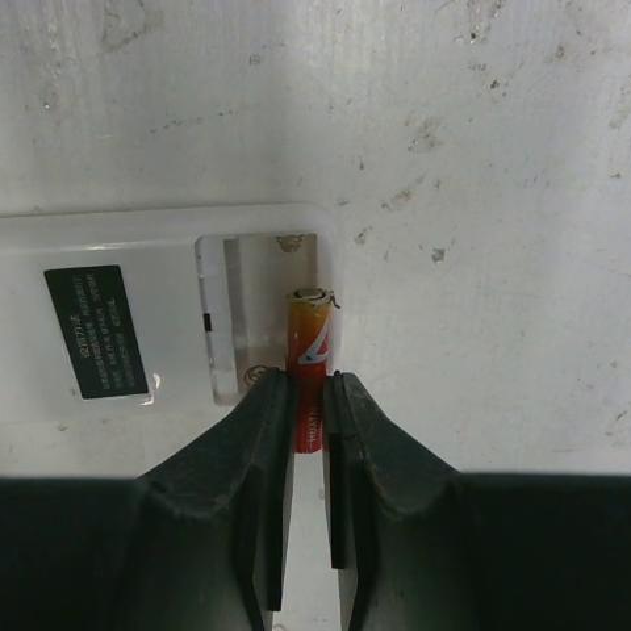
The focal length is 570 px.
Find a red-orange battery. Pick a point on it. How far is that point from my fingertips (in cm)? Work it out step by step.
Where the fingertips would meet: pixel (307, 384), depth: about 14.9 cm
Red-orange battery: pixel (309, 301), depth: about 13.4 cm
Forward = object depth - fingertip depth = 13.4 - 14.9 = -1.5 cm
Right of the fingertips: about 0.1 cm
Down from the fingertips: about -2.1 cm
Distance = sqrt(forward^2 + right^2 + down^2) = sqrt((-1.5)^2 + 0.1^2 + (-2.1)^2) = 2.6 cm
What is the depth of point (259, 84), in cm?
13.1
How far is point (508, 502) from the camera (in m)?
0.033
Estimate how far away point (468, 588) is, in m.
0.036
